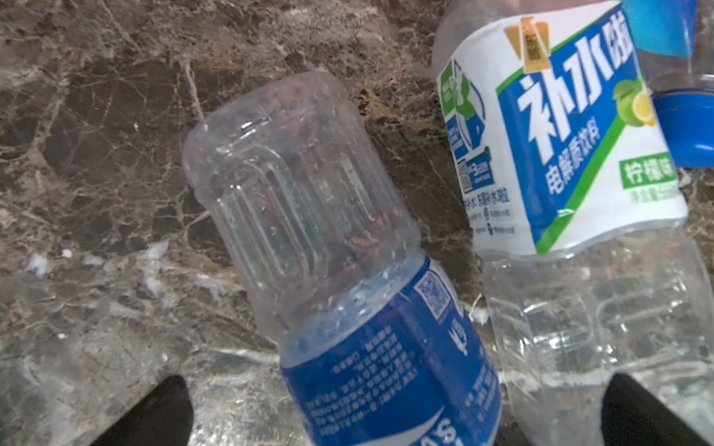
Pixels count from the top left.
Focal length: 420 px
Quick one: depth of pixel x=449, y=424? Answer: 12.5 cm
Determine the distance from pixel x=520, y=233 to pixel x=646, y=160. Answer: 4.6 cm
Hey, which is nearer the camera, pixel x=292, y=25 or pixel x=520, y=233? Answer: Pixel x=520, y=233
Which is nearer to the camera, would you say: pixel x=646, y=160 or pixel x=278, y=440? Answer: Pixel x=646, y=160
